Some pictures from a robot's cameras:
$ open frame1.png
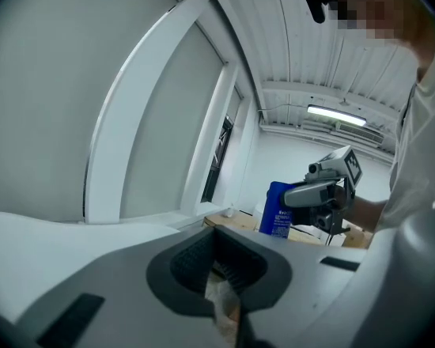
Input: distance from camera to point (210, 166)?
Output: ~1.39 m
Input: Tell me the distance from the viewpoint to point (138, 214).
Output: ~0.93 m
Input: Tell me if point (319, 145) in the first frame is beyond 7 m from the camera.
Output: No
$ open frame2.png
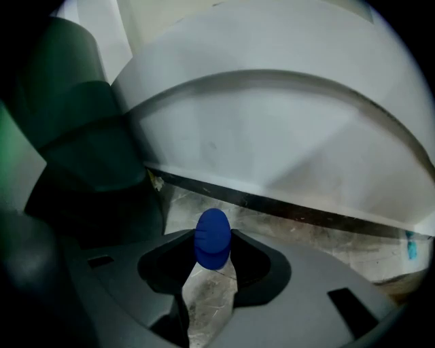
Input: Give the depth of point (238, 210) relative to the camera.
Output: ~0.30 m
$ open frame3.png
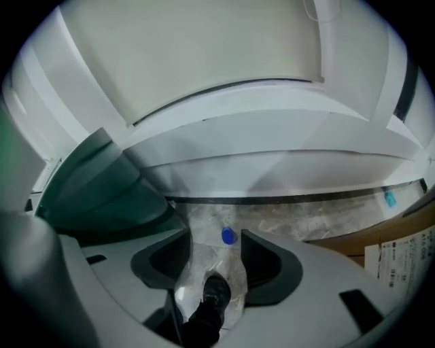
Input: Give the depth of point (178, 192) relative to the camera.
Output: ~0.47 m
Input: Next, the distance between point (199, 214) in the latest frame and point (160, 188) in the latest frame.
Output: ~0.23 m
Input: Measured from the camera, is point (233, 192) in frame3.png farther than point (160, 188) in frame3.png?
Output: No
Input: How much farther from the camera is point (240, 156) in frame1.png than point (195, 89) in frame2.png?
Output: 2.14 m
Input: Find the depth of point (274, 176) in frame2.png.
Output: ~0.18 m
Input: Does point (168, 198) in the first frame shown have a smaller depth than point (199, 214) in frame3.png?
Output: No
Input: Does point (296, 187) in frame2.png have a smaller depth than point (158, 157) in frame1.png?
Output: Yes
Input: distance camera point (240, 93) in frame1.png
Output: ~2.03 m
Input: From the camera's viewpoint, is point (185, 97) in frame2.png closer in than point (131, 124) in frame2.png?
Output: Yes
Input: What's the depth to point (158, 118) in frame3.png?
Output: ~0.31 m
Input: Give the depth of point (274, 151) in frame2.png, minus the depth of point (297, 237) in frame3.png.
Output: -0.18 m
